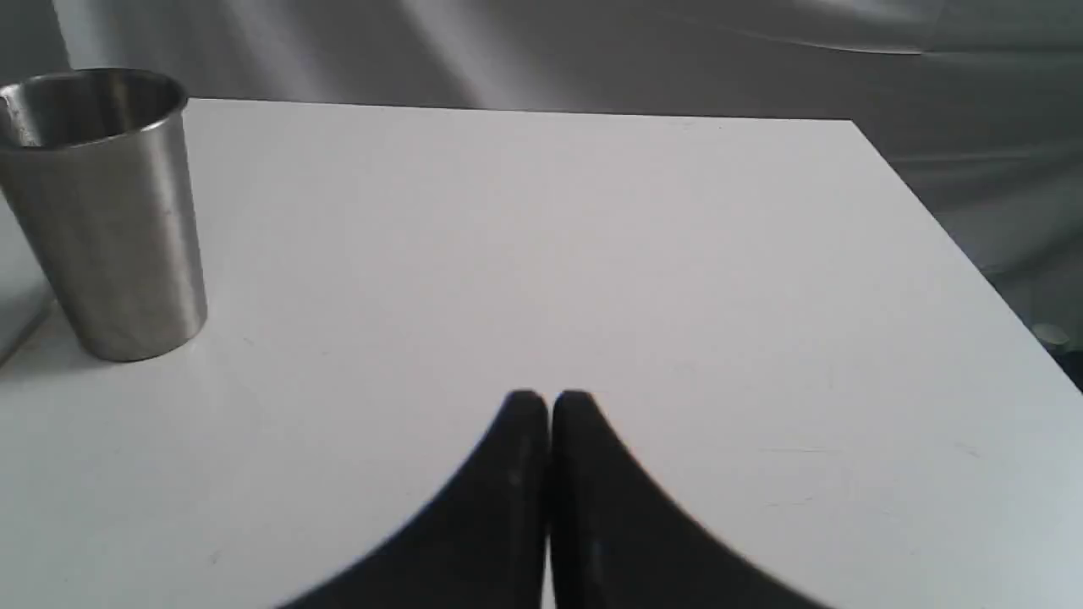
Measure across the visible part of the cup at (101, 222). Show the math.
Actual size ~ 13.6 cm
Endpoints: (87, 69), (114, 361)
Apparent size = sqrt((114 - 87)**2 + (361 - 69)**2) = 293 px
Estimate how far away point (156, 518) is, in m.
0.30
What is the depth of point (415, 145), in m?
0.60
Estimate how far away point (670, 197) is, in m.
0.57
